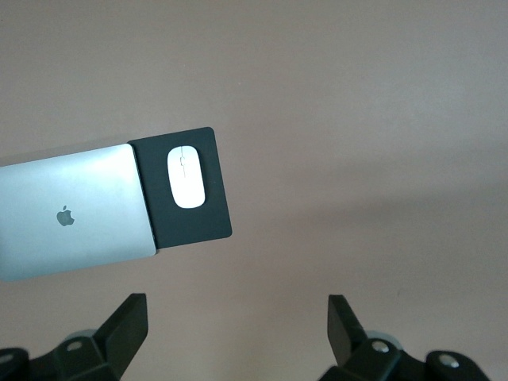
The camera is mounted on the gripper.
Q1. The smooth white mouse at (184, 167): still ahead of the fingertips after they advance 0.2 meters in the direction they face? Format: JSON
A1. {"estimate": true}

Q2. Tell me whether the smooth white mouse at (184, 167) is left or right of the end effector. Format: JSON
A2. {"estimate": "left"}

